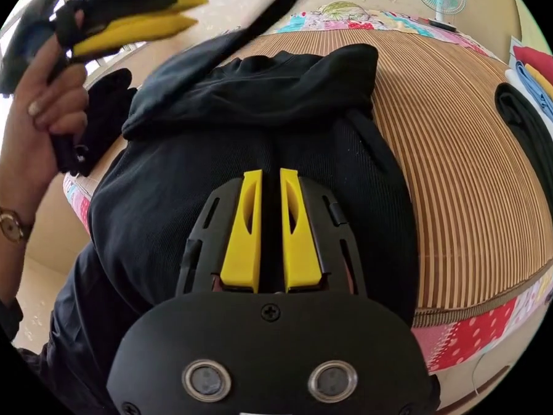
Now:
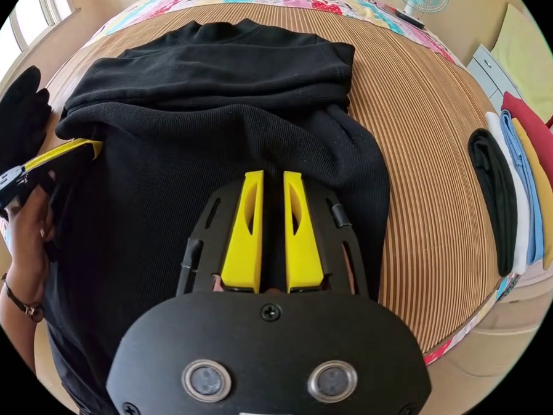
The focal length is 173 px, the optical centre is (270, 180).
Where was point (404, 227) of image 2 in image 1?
[418, 142]
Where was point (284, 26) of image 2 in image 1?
[322, 42]
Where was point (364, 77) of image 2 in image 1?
[383, 62]
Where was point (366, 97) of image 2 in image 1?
[381, 71]
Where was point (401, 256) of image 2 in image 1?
[419, 163]
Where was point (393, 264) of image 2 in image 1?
[411, 168]
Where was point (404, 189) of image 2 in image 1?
[416, 118]
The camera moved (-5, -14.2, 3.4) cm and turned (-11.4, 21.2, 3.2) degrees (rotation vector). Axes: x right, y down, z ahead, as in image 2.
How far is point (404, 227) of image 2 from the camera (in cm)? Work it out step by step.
In image 1: (418, 142)
Lens distortion: too large to triangulate
Depth by eye ≈ 16.1 cm
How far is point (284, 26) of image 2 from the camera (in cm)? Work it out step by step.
In image 1: (322, 42)
Lens distortion: too large to triangulate
Depth by eye ≈ 33.8 cm
